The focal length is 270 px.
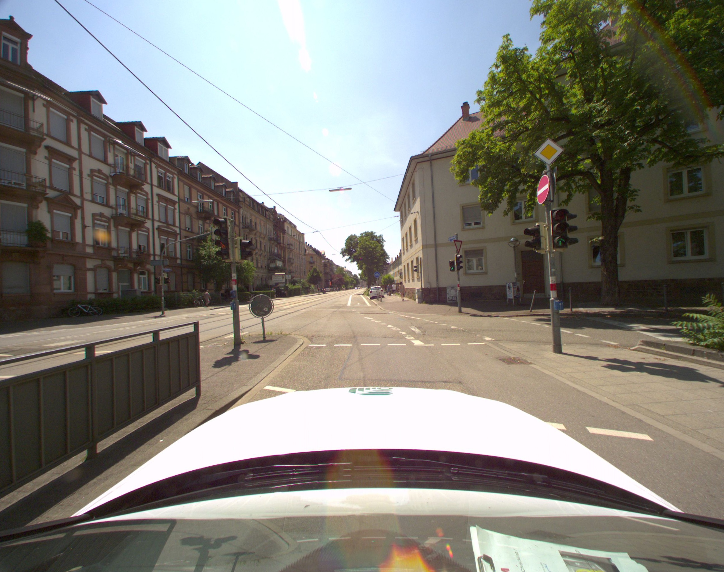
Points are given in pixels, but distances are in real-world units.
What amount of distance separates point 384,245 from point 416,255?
38354 millimetres

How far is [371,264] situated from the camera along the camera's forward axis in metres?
48.1

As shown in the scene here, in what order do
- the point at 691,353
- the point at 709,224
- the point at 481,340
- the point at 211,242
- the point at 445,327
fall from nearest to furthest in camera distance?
the point at 691,353 < the point at 481,340 < the point at 445,327 < the point at 709,224 < the point at 211,242

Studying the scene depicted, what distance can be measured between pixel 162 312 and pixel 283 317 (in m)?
13.5

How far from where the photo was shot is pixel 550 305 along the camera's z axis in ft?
44.9

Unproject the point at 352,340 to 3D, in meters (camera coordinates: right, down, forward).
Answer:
(-0.40, 1.56, 7.59)

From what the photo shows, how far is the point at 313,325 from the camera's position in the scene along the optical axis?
34.9 feet

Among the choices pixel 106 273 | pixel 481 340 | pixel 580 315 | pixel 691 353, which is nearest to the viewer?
pixel 691 353

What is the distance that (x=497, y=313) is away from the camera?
13.0 m

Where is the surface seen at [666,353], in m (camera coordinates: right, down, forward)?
(5.63, 1.29, 5.09)

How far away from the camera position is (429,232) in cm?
1918

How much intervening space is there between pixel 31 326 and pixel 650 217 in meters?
33.9

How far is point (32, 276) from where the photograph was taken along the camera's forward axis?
1792 cm

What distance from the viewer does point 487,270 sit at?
17.8 meters

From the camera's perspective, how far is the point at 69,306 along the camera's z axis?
19.3 m

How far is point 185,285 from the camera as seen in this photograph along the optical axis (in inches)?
1285

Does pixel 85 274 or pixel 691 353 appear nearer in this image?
pixel 691 353

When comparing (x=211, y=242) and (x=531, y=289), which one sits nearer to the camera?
(x=531, y=289)

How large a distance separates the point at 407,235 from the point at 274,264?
135 ft

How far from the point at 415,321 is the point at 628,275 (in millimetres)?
12454

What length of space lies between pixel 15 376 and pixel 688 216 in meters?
24.1

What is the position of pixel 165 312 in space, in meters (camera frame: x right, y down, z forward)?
(-16.40, 2.29, 22.02)

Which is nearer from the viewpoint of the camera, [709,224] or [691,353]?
[691,353]
